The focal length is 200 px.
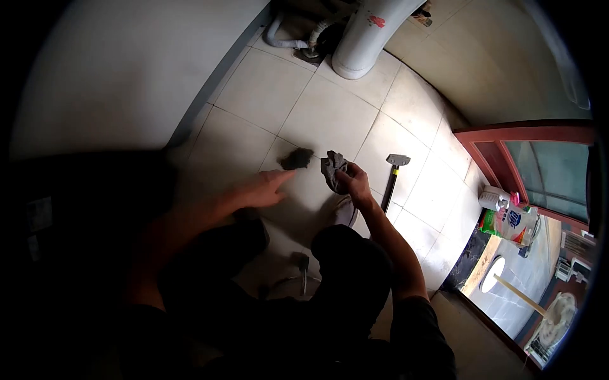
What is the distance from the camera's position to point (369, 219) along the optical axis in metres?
0.48

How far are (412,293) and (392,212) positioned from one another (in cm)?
49.8

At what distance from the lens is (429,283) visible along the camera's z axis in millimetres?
853

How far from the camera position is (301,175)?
29.07 inches

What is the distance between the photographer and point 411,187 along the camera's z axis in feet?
2.46

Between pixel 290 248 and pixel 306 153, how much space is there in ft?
1.28

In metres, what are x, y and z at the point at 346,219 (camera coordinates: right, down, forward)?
(0.159, 0.110, 0.705)

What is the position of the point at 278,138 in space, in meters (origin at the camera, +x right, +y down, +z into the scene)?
(-0.092, -0.194, 0.711)

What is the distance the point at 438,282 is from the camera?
0.85m

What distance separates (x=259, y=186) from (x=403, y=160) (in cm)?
62.4

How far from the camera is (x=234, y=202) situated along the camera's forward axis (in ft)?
1.12

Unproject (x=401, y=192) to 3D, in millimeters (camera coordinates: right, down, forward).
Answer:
(415, 11, 754)

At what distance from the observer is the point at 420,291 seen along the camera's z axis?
1.037ft

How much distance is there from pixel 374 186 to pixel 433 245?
19.42 inches

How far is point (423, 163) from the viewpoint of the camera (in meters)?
0.74

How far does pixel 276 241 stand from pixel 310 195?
0.24m

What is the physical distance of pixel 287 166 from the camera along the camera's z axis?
2.358 feet

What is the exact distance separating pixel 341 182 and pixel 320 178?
0.22m
